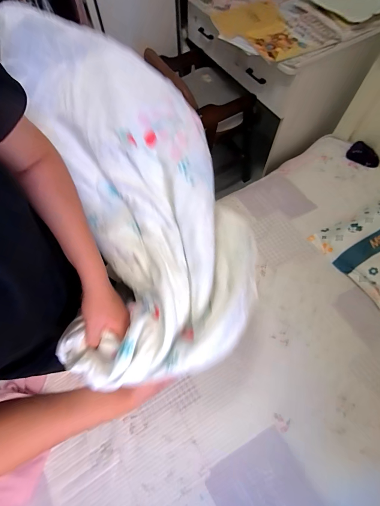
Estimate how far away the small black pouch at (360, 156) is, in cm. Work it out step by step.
Opposite edges: (347, 150), (379, 163)
Actual size ≈ 14.4 cm
Size in pixels = √((379 - 347)² + (163 - 150)²) = 35 px
Focal length ≈ 250 px
Distance = focal length · actual size / size in pixels = 250 · 14.4 / 35 = 102.9 cm
